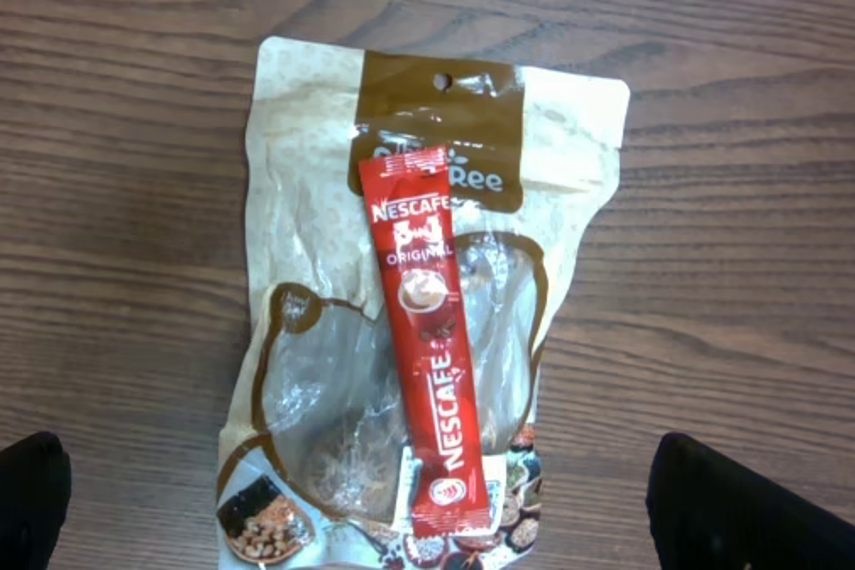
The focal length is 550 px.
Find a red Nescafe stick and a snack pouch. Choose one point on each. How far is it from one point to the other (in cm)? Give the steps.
Red Nescafe stick: pixel (405, 178), depth ≈ 20.6 cm
Snack pouch: pixel (319, 487), depth ≈ 23.0 cm
Gap in the image plane ≈ 13.0 cm
Depth gap = 23.0 - 20.6 = 2.4 cm
Distance = √(gap in the image plane² + depth gap²) = √(13.0² + 2.4²) = 13.2 cm
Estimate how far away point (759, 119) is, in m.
0.241
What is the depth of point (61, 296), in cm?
24.1
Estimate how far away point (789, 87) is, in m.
0.239
